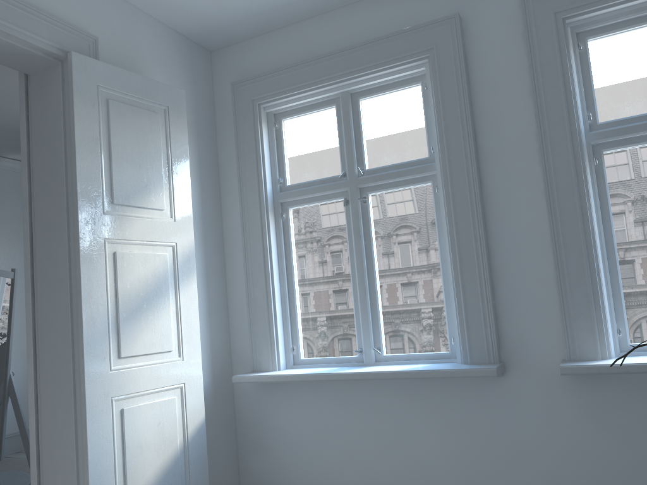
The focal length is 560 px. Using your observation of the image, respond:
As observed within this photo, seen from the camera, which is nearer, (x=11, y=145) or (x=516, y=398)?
(x=516, y=398)

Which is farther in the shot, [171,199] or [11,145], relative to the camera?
[11,145]

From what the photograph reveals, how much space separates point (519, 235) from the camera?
2.74 metres

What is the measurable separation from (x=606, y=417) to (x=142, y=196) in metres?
2.42

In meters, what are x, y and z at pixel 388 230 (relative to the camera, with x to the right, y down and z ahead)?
(0.37, -0.12, 3.13)

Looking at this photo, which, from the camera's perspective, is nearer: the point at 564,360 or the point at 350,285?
the point at 564,360

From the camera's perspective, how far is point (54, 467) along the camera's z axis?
2460mm

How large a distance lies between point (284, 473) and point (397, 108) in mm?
2195

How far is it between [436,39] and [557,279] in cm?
137

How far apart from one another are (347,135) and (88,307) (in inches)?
65.7

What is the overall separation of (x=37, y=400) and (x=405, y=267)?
193 cm

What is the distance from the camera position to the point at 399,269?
3089mm

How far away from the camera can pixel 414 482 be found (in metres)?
2.91

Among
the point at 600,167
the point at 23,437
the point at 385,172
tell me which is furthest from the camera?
the point at 23,437

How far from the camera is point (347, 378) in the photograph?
9.37 ft

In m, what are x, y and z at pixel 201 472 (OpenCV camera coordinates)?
(-0.62, 1.12, 2.85)

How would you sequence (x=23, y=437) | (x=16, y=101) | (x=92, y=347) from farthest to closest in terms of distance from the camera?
(x=16, y=101)
(x=23, y=437)
(x=92, y=347)

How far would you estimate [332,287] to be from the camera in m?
3.27

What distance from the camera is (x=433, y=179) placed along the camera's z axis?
9.87ft

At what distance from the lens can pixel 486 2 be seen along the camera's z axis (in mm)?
2879

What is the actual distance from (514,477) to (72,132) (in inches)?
103

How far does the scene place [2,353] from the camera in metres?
3.31

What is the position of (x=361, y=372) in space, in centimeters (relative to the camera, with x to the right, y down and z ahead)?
(19, 61, 283)
